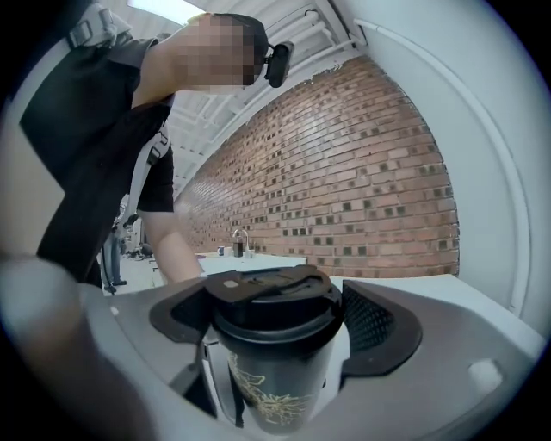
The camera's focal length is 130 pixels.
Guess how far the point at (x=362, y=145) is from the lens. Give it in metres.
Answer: 0.618 metres
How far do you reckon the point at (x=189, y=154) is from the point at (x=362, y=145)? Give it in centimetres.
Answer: 332.9 centimetres
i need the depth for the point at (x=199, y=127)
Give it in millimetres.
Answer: 1763 millimetres
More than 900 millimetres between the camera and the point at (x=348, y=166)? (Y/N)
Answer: N
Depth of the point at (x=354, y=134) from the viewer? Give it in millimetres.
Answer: 645 millimetres
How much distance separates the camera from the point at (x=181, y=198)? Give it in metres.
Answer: 3.559 metres
